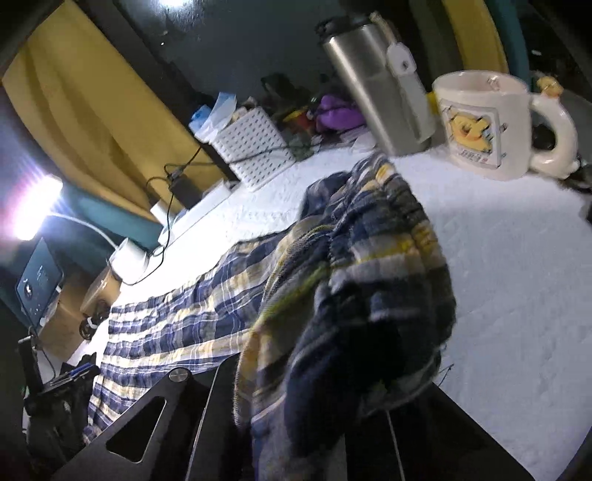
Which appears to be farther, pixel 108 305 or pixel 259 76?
pixel 108 305

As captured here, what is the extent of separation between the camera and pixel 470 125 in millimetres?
119

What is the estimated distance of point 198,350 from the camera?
16.7 centimetres

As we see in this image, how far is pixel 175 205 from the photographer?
45.0cm

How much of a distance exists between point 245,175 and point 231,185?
115 mm

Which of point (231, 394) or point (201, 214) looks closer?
point (231, 394)

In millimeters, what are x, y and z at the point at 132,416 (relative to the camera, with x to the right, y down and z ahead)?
(-48, 49, 41)

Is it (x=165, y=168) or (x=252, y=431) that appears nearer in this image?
(x=252, y=431)

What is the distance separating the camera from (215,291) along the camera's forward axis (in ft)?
0.610

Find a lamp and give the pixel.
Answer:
[32,209]

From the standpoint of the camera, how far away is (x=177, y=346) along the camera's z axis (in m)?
0.183

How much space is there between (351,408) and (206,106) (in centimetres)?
40.6

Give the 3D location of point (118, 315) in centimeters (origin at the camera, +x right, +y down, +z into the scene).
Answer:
(-32.5, 11.6, 31.6)

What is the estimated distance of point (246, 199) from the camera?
365 mm

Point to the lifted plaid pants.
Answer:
(355, 281)

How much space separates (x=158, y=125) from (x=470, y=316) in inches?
19.88

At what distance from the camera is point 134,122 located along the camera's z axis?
302 millimetres

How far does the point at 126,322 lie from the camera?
0.951ft

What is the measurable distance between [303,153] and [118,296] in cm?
53.0
